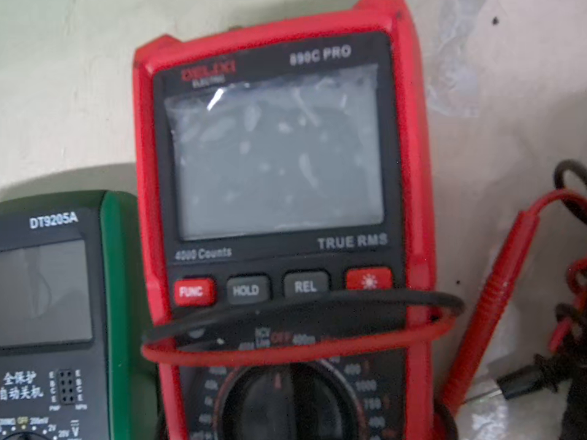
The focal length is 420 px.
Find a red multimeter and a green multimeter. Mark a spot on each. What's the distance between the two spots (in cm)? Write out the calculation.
Red multimeter: pixel (281, 158), depth ≈ 10.9 cm
Green multimeter: pixel (26, 298), depth ≈ 15.5 cm
Offset in the image plane ≈ 10.5 cm
Depth offset = 15.5 - 10.9 = 4.6 cm
Distance = sqrt(offset in the image plane^2 + depth offset^2) = sqrt(10.5^2 + 4.6^2) = 11.5 cm
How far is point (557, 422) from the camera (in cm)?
14.2
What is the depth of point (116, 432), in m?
0.147
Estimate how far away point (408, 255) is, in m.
0.104
